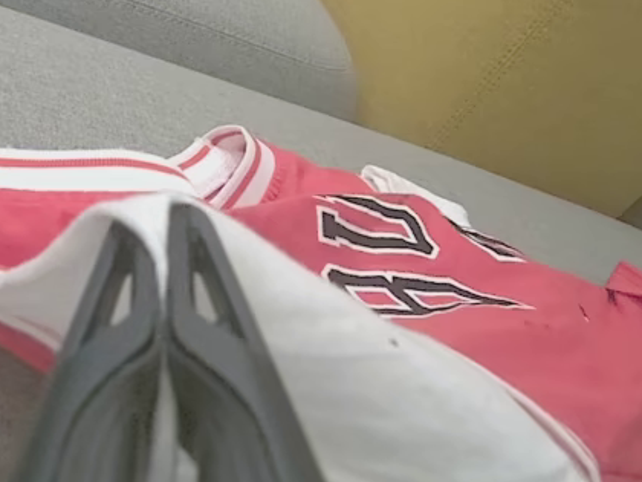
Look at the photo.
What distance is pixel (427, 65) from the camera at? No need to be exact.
About 0.71 metres.

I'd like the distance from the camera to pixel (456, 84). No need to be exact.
Depth: 0.69 metres.

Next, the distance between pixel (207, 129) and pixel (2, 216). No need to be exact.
~0.18 metres

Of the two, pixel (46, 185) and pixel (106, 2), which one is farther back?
Pixel (106, 2) is the more distant one.

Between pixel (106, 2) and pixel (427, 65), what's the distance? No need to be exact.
Looks like 0.31 metres.

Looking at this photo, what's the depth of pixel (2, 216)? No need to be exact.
The camera is 0.18 metres from pixel (2, 216).

